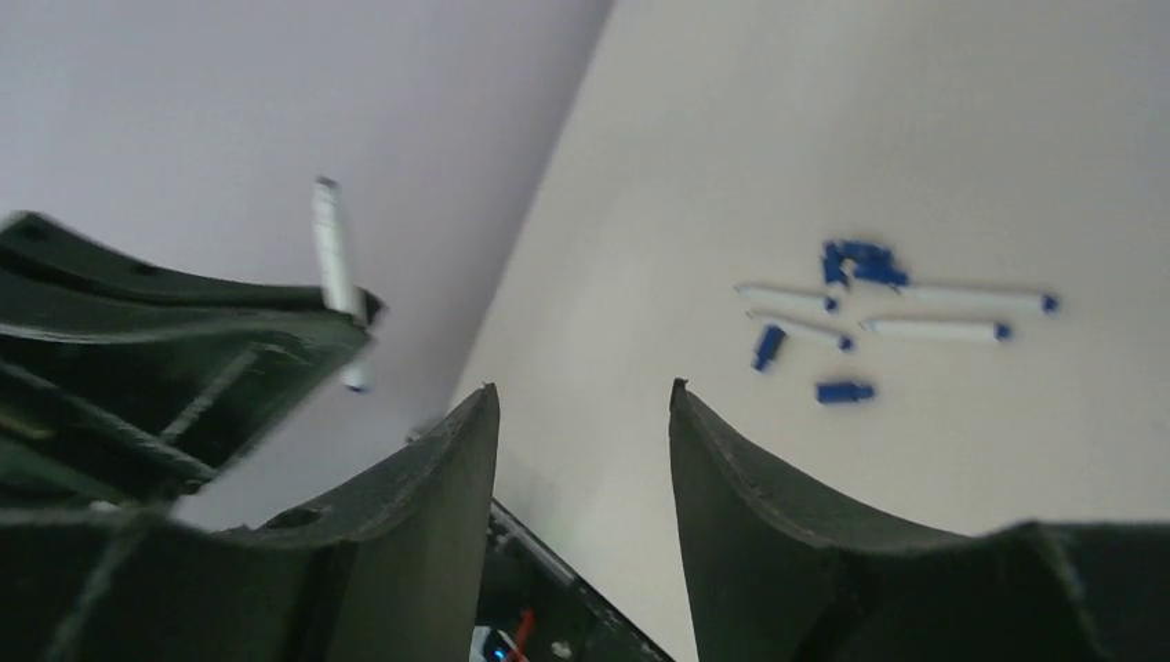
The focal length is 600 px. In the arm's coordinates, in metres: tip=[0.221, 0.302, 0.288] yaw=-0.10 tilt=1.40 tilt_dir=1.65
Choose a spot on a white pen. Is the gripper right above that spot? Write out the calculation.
White pen: pixel (342, 295)
Spot straight below the gripper: (950, 510)
Offset right in the picture ≈ -0.079 m
Offset up in the picture ≈ 0.046 m
Picture right, in the arm's axes = (cos(yaw), sin(yaw)) = (cos(-0.10), sin(-0.10)) = (0.995, -0.100)
Picture up, in the arm's axes = (-sin(yaw), cos(yaw)) = (0.100, 0.995)
Move = offset right × picture right + offset up × picture up = -0.079 × (0.995, -0.100) + 0.046 × (0.100, 0.995) = (-0.074, 0.054) m
Goal = tip + move = (0.221, 0.302) + (-0.074, 0.054) = (0.147, 0.356) m
Length of the move = √((-0.074)² + 0.054²) = 0.092 m
Lined up (within 0.02 m)? 0.092 ≥ 0.02, so no
